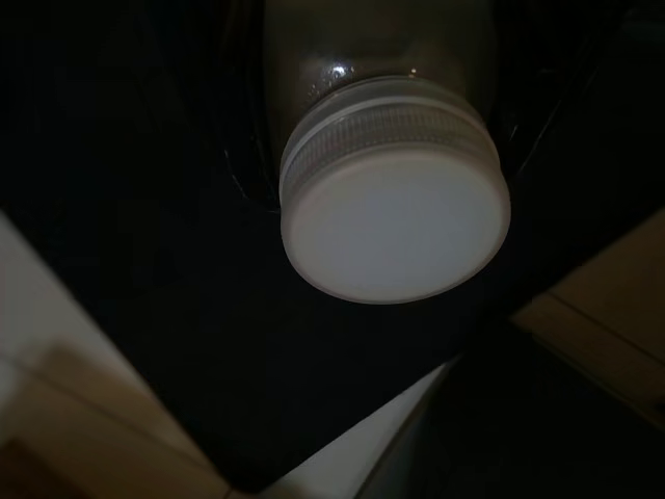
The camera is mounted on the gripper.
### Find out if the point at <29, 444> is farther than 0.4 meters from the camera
Yes.

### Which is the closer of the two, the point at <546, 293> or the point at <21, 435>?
The point at <546, 293> is closer to the camera.

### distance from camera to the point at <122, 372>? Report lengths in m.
It's 0.748 meters away.

